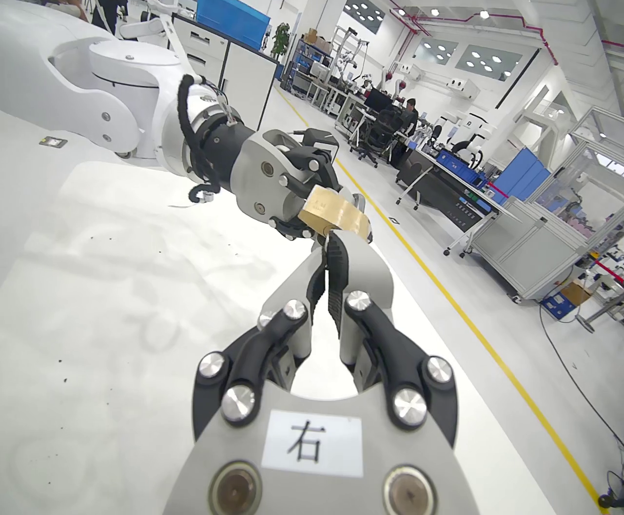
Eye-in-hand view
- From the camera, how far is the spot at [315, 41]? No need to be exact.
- 5.2 metres
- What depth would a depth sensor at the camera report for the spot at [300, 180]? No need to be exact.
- 0.2 metres
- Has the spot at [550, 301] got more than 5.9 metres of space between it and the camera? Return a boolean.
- false
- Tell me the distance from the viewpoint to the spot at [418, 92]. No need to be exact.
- 6.1 metres
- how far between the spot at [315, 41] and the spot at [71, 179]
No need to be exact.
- 6.8 metres
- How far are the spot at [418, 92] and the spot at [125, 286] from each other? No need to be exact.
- 7.9 metres
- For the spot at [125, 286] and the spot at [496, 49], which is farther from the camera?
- the spot at [496, 49]
